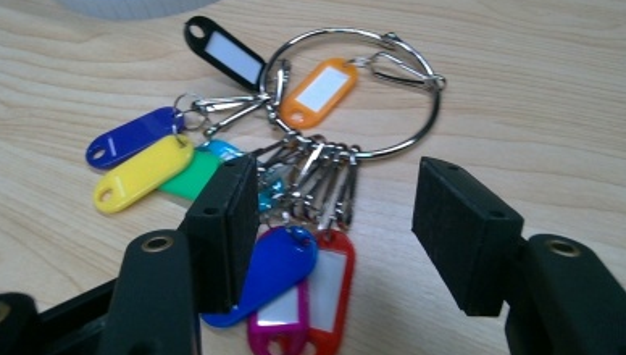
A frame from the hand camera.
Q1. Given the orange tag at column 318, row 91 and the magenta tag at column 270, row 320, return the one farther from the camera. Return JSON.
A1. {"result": "orange tag"}

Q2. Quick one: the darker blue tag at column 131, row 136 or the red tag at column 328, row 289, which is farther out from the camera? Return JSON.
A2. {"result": "darker blue tag"}

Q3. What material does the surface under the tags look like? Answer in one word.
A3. Wood

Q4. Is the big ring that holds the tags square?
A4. No, the big ring is round.

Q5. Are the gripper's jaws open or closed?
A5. The gripper's jaws are open.

